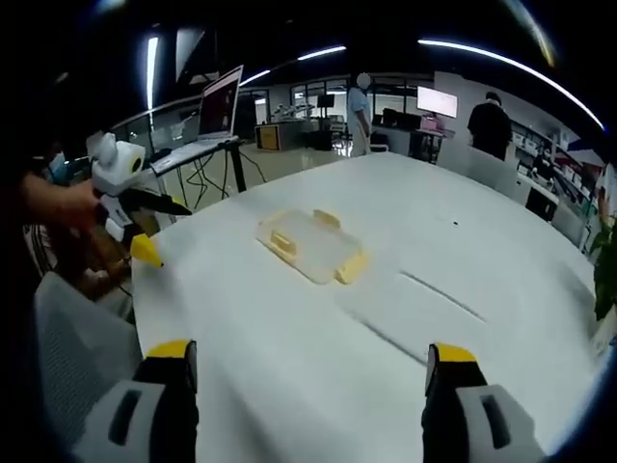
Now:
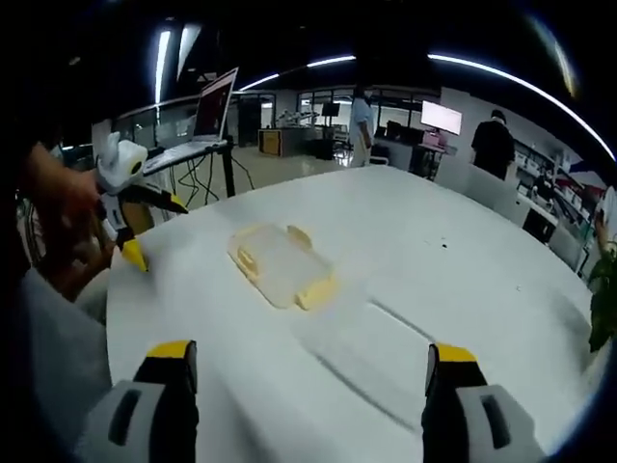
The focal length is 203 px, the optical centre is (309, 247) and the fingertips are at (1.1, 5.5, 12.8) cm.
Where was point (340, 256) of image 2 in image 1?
[366, 234]
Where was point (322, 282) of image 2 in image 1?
[355, 258]
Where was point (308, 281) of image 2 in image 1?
[343, 257]
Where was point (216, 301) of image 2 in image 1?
[255, 284]
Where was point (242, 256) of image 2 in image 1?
[277, 239]
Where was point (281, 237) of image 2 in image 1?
[309, 221]
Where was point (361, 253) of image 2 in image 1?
[383, 231]
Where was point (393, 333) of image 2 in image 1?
[427, 299]
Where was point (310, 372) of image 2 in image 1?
[357, 339]
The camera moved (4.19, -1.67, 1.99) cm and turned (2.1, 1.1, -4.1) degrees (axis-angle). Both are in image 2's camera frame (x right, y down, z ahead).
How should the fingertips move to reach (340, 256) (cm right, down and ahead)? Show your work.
In image 1: (366, 234)
Lens distortion: small
With the camera's turn undone = (366, 234) rotated by (-2.1, -1.1, 4.1) degrees = (362, 245)
Parallax in x = 362 - 340 = 22 px
Pixels from centre = 362 - 309 = 53 px
Depth = (focal length * move right - pixels from centre * move ahead) / parallax = (203 * 4.19 - 53 * 1.99) / 22 = (850.57 - 105.47) / 22 = 745.1 / 22 = 33.9 cm
Right of the camera = (x - centre x) * depth / focal length = (340 - 309) * 33.9 / 203 = 5.2 cm
Down from the camera = (y - centre y) * depth / focal length = (256 - 247) * 33.9 / 203 = 1.5 cm
From the fingertips = (right, down, depth) - fingertips = (5.2, 1.5, 33.9) - (1.1, 5.5, 12.8) = (4.1, -4.0, 21.1) cm
Between the fingers? no
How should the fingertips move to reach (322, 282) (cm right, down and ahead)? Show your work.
In image 1: (355, 258)
Lens distortion: small
With the camera's turn undone = (355, 258) rotated by (-2.1, -1.1, 4.1) degrees = (350, 269)
Parallax in x = 350 - 322 = 28 px
Pixels from centre = 350 - 309 = 41 px
Depth = (focal length * move right - pixels from centre * move ahead) / parallax = (203 * 4.19 - 41 * 1.99) / 28 = (850.57 - 81.59) / 28 = 768.98 / 28 = 27.5 cm
Right of the camera ≈ 1.8 cm
Down from the camera ≈ 4.9 cm
From the fingertips = (right, down, depth) - fingertips = (1.8, 4.9, 27.5) - (1.1, 5.5, 12.8) = (0.7, -0.6, 14.7) cm
Between the fingers? no
